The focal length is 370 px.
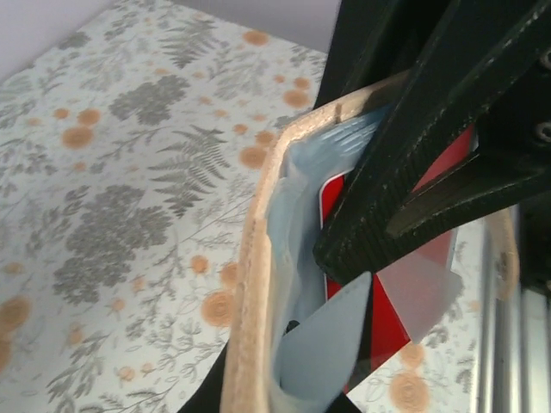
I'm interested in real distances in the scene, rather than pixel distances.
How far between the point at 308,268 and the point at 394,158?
1.21 inches

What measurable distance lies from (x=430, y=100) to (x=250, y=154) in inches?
17.65

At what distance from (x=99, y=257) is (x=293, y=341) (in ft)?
1.245

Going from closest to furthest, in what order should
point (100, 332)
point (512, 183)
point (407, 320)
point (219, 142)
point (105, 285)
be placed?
point (512, 183), point (407, 320), point (100, 332), point (105, 285), point (219, 142)

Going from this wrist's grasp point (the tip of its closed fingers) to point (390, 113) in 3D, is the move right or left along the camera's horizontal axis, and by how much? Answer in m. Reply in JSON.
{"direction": "right", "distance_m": 0.025}

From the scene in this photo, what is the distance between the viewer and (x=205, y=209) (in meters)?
0.452

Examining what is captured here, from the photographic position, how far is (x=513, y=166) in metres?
0.099

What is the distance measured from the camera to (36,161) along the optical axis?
1.502 feet

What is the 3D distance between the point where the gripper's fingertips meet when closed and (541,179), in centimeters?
8.0

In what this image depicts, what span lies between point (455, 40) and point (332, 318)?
6.1 cm

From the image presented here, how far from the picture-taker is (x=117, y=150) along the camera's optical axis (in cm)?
48.6

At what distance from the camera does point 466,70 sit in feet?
0.230

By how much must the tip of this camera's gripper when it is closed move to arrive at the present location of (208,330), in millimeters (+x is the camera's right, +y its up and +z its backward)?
(-66, -91, -277)

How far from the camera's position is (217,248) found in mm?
425

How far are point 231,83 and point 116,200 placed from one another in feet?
0.892

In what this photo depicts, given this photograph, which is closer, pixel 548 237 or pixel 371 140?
pixel 371 140

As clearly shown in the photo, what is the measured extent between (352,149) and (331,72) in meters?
0.022

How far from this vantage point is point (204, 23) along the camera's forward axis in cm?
68.0

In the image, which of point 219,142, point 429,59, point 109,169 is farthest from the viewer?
point 219,142

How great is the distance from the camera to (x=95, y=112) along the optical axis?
1.701 ft

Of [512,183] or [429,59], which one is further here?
[512,183]

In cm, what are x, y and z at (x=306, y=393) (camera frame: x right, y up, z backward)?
(0.5, -2.9, -5.8)

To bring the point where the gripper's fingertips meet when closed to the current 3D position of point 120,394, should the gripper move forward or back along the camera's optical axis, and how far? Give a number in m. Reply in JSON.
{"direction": "forward", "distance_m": 0.234}

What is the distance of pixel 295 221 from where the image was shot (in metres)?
0.079

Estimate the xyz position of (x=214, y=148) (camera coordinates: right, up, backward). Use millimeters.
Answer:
(-84, 80, -511)

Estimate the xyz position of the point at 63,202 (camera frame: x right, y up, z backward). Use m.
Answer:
(-0.252, 0.005, -0.431)

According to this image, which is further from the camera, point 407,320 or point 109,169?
point 109,169
